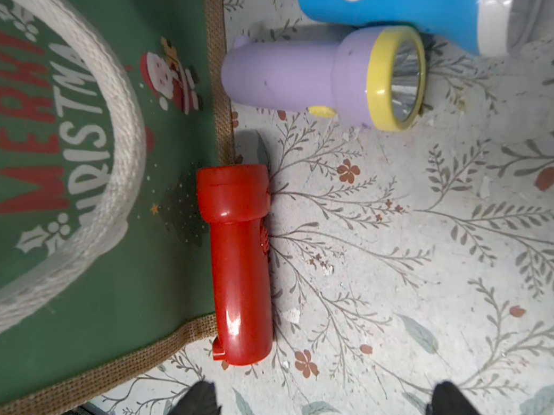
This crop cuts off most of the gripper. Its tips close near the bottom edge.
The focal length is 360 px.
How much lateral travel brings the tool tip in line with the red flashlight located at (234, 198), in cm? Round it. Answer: Maybe 6 centimeters left.
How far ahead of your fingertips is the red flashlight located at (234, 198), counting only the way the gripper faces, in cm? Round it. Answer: It's 13 centimeters.
